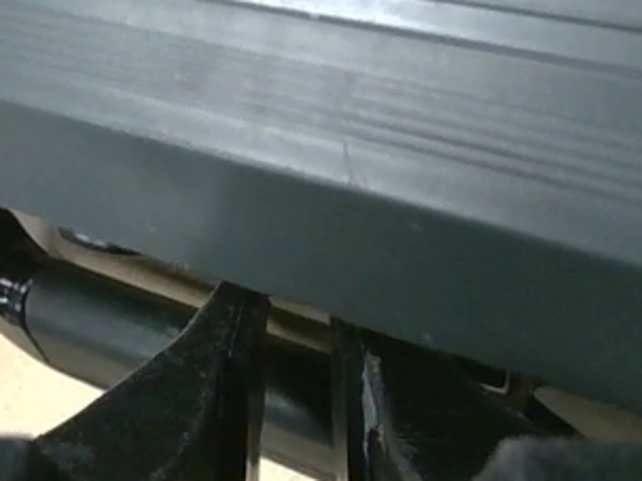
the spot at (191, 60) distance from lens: 6 centimeters.
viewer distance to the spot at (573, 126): 5 centimeters.
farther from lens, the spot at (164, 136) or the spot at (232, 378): The spot at (232, 378).
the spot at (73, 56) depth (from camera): 6 centimeters.
